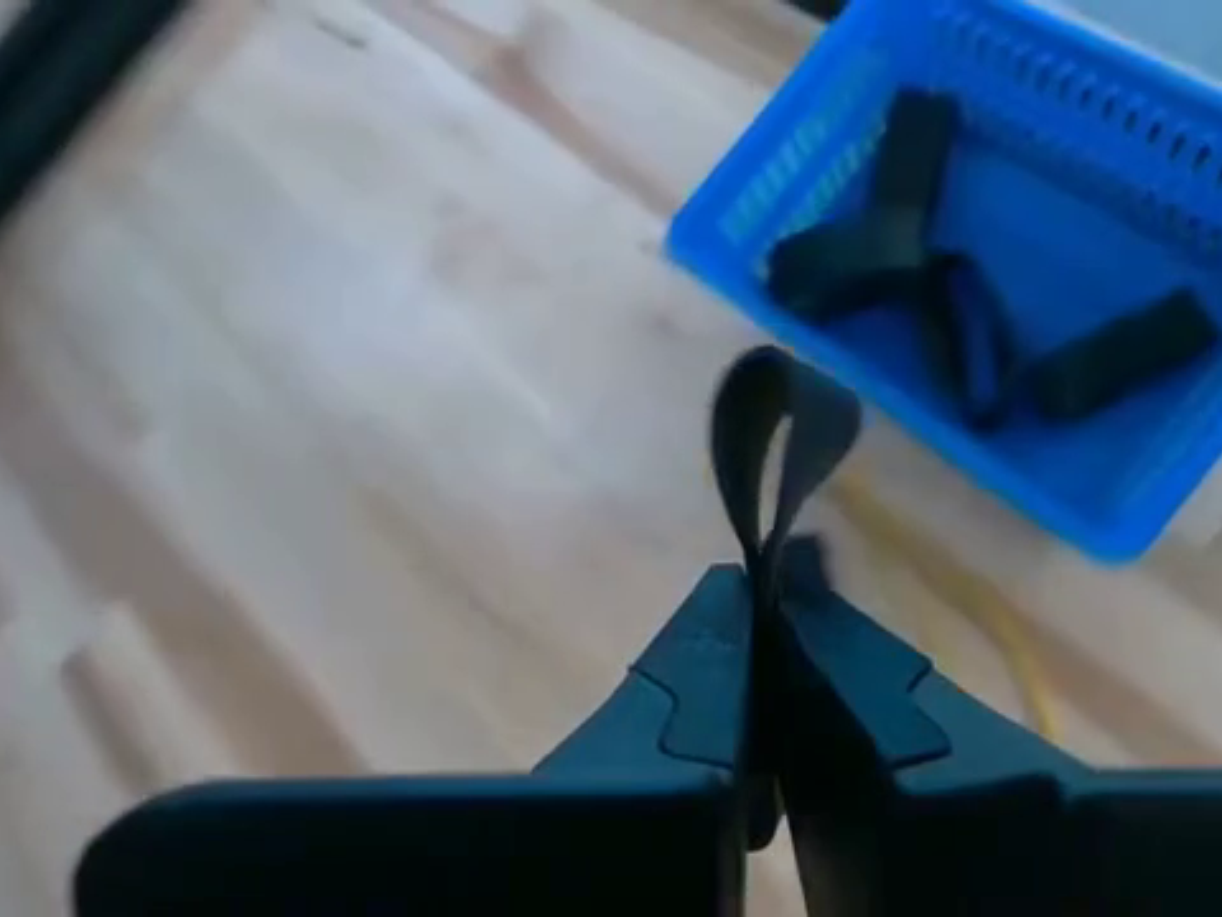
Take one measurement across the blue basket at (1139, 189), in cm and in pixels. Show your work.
Actual size ≈ 11.2 cm
Edges: (899, 422), (1157, 65)
Size in pixels = √((1157 − 899)² + (422 − 65)²) = 440 px
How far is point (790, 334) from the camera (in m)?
0.226
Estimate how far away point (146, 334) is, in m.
0.379
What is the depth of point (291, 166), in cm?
37.6
